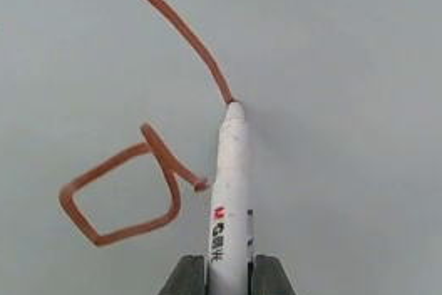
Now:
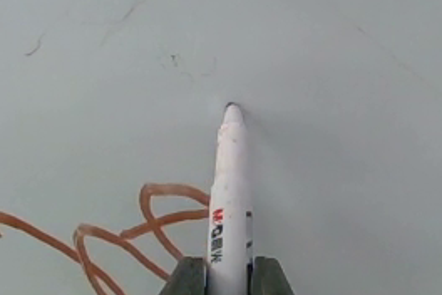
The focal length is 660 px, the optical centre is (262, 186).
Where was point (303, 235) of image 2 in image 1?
[427, 44]
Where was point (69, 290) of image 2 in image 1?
[172, 73]
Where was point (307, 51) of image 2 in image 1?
out of view
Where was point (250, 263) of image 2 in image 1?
on the gripper
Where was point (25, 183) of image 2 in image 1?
out of view
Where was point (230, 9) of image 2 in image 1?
out of view
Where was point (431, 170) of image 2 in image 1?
out of view
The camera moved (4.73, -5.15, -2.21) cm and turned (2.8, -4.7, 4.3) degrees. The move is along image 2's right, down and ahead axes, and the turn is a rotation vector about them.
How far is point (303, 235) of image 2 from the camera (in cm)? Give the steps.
Same point in image 1: (427, 44)
Lens distortion: small
With the camera's turn undone = (427, 44) rotated by (-2.8, 4.7, -4.3) degrees = (474, 60)
Shift in y = 60 - 235 = -175 px
Pixels from centre = 60 - 186 = -126 px
Depth = (focal length × move down - pixels from centre × move ahead) / shift = (660 × (-5.15) - (-126) × (-2.21)) / (-175) = (-3399 - 278.46) / (-175) = -3677.46 / (-175) = 21.0 cm
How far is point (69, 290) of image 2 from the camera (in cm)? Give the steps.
Same point in image 1: (172, 73)
Lens distortion: small
With the camera's turn undone = (172, 73) rotated by (-2.8, 4.7, -4.3) degrees = (220, 112)
Shift in y = 112 - 290 = -178 px
Pixels from centre = 112 - 186 = -74 px
Depth = (focal length × move down - pixels from centre × move ahead) / shift = (660 × (-5.15) - (-74) × (-2.21)) / (-178) = (-3399 - 163.54) / (-178) = -3562.54 / (-178) = 20.0 cm
